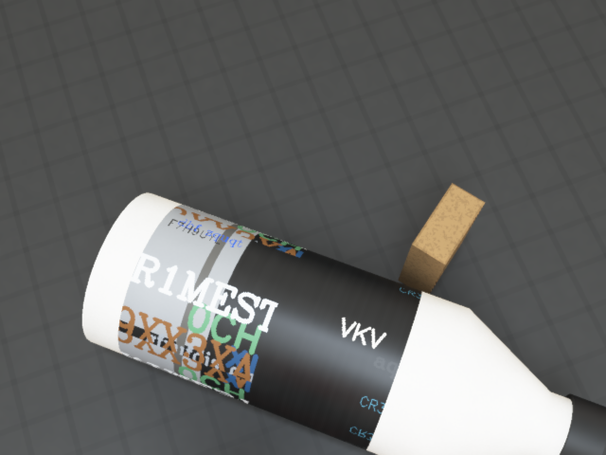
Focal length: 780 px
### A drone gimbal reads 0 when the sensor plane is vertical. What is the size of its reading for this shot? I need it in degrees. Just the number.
71

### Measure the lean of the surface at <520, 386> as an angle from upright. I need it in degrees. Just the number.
57

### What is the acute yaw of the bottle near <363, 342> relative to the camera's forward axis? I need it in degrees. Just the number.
67

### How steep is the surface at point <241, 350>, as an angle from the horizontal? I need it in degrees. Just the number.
33

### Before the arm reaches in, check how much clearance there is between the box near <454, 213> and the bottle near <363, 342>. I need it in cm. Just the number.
0.9

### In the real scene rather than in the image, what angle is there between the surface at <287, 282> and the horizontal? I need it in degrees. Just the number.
19

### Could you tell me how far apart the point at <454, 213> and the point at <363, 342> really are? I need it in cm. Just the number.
6.6

